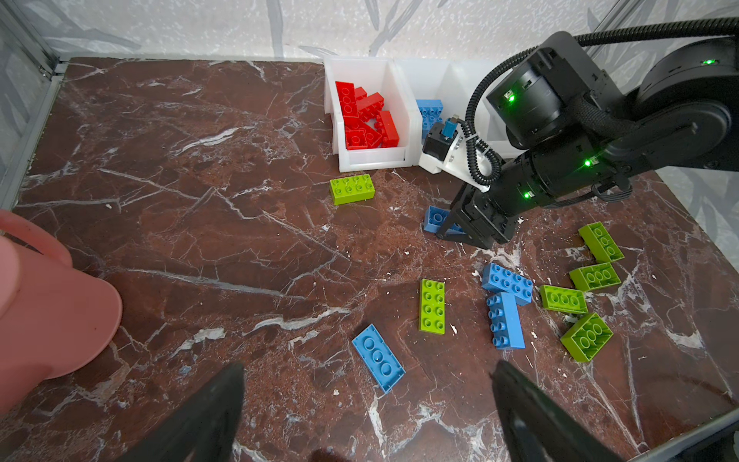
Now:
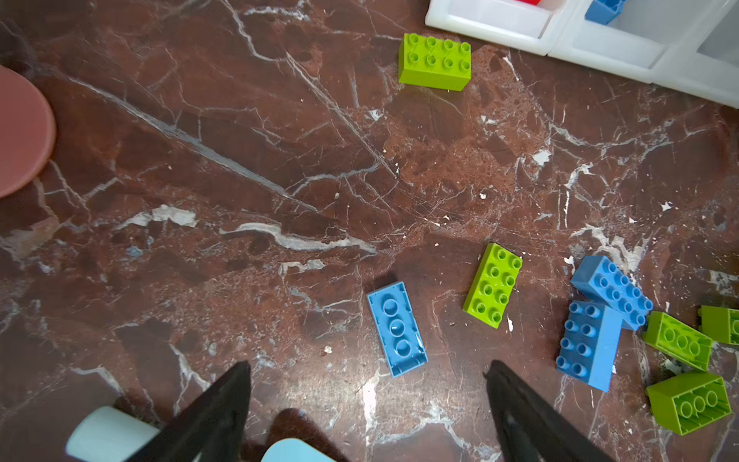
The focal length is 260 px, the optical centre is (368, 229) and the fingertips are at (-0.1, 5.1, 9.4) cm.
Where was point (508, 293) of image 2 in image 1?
[443, 307]
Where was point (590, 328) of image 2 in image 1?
[499, 310]
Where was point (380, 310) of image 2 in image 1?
[363, 349]
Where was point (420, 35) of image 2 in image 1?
[339, 178]
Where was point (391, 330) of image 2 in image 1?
[375, 360]
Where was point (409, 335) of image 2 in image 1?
[388, 359]
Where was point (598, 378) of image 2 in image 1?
[515, 340]
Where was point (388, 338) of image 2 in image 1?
[374, 366]
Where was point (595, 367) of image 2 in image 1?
[510, 334]
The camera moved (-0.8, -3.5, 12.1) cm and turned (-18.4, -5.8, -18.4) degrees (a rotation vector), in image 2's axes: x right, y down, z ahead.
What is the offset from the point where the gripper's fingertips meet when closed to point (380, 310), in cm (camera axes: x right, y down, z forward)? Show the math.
Same point in image 1: (363, 349)
Lens distortion: small, but non-square pixels can throw off triangulation
Estimated depth ≈ 21.3 cm
Right of the camera ≈ 1.0 cm
Down from the camera ≈ 6.2 cm
From the fingertips = (right, down, depth) − fingertips = (1.0, 6.2, 21.3) − (-0.1, 5.1, 9.4) = (1.1, 1.1, 11.9) cm
Would closing now pinch that exact spot? no
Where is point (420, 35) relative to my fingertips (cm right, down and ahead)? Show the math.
Same point in image 1: (339, 178)
Lens distortion: small, but non-square pixels can throw off triangulation
Estimated depth ≈ 23.0 cm
Right of the camera ≈ 4.6 cm
Down from the camera ≈ -16.1 cm
From the fingertips = (right, down, depth) − fingertips = (4.6, -16.1, 23.0) − (-0.1, 5.1, 9.4) = (4.7, -21.2, 13.6) cm
Would closing now pinch that exact spot? no
